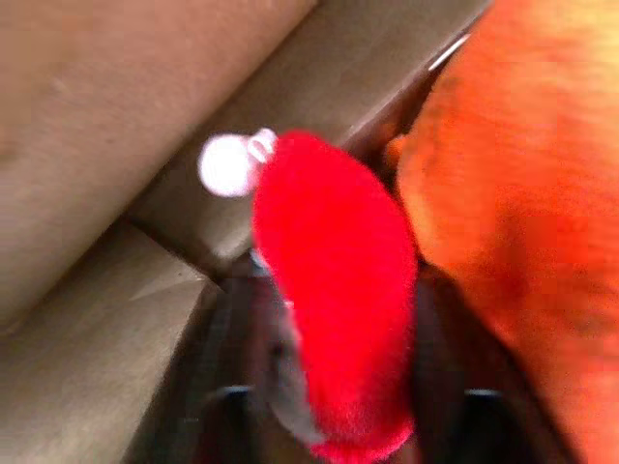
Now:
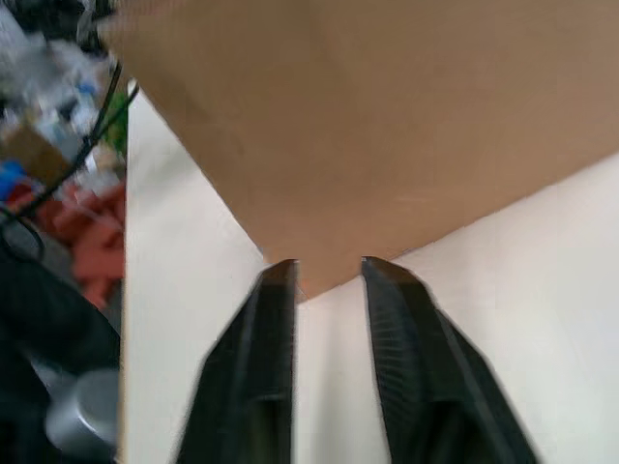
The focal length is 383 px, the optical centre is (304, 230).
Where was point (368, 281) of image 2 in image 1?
on the gripper
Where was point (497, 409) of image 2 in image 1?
on the gripper
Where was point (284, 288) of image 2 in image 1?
on the gripper
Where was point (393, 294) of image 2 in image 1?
on the gripper
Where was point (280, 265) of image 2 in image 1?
on the gripper
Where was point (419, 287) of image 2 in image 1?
on the gripper
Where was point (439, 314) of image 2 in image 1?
on the gripper
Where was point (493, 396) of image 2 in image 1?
on the gripper
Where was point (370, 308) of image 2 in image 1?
on the gripper
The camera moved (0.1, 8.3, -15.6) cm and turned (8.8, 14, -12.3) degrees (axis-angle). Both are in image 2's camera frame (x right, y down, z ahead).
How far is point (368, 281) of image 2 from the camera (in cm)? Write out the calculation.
Match in image 1: it moves with the camera, so can't triangulate
Depth: about 9.6 cm
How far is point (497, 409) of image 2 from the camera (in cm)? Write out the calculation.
Match in image 1: it moves with the camera, so can't triangulate
Depth: about 6.1 cm
